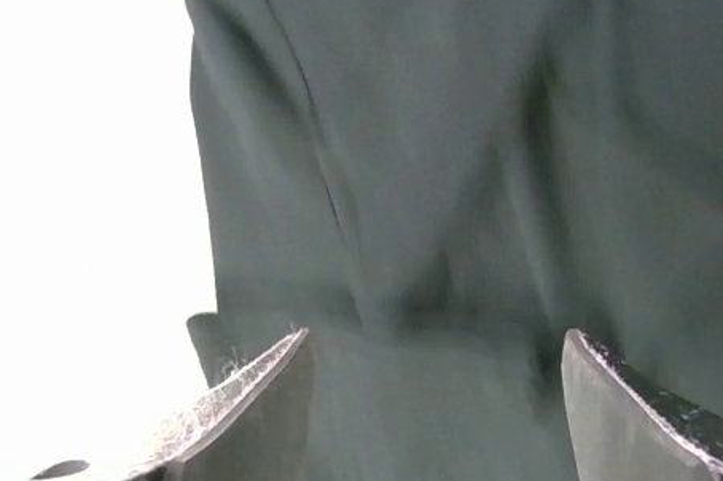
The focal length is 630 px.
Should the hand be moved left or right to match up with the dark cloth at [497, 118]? My answer: right.
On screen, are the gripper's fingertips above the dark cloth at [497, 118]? No.
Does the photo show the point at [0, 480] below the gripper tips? Yes.
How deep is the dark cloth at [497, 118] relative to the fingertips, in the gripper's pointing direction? 123 millimeters ahead.
